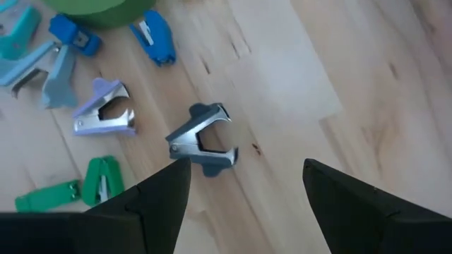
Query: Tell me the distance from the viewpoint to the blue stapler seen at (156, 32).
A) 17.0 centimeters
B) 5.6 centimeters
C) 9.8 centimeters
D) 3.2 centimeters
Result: A)
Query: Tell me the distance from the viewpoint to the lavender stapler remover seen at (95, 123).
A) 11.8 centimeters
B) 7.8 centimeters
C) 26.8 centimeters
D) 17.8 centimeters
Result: D)
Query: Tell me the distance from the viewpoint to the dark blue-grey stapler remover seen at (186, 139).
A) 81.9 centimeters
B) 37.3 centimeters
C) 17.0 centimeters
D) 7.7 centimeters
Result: C)
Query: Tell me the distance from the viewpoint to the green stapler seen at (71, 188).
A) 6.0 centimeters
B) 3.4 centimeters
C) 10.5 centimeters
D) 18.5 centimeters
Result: D)
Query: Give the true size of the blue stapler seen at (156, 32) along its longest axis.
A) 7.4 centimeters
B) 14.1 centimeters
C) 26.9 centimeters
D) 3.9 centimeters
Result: D)
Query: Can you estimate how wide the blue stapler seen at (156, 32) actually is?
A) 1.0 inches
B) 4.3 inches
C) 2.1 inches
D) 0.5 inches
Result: A)
